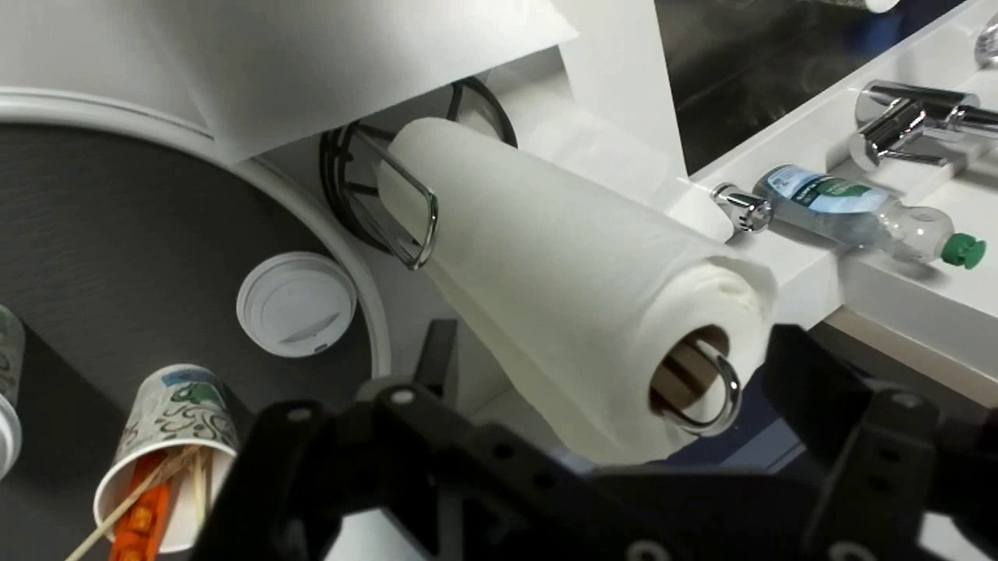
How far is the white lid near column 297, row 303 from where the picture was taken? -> 45.4 centimeters.
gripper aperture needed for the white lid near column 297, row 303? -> 9.0 centimeters.
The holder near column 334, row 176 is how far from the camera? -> 44.7 centimeters.
